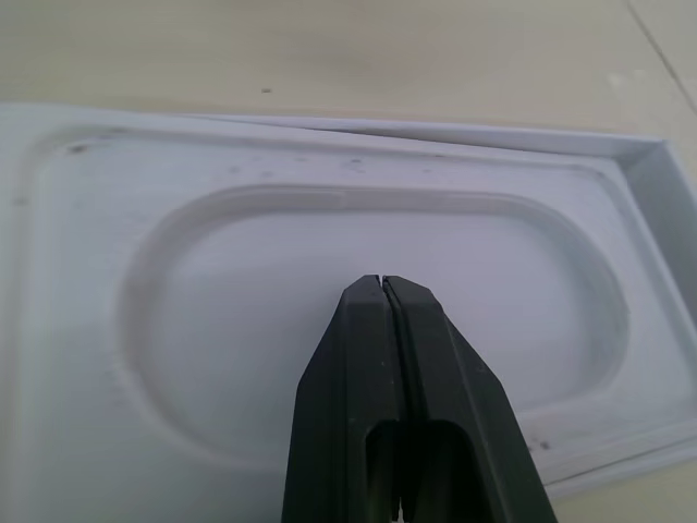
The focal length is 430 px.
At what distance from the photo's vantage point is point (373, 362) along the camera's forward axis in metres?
0.064

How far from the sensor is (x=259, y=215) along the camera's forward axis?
10.5cm

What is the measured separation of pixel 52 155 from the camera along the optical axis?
95 millimetres

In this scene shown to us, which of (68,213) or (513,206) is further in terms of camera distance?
(513,206)

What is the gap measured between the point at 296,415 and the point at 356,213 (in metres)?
0.063

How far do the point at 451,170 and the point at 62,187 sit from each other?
0.326 ft

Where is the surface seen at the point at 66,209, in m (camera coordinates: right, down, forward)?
(-0.060, -0.011, 0.092)

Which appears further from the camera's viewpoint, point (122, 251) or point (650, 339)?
point (650, 339)

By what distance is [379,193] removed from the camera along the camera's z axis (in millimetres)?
114

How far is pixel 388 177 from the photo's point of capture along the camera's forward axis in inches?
4.59

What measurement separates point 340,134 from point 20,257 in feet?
0.260

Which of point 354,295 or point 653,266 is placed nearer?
point 354,295

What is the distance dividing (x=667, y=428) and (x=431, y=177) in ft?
0.295

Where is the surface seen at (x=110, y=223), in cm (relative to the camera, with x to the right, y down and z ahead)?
(-5.0, -0.8, 9.2)

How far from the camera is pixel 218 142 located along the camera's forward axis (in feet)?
0.348

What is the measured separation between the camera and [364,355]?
0.214ft

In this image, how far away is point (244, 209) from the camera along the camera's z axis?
104 millimetres
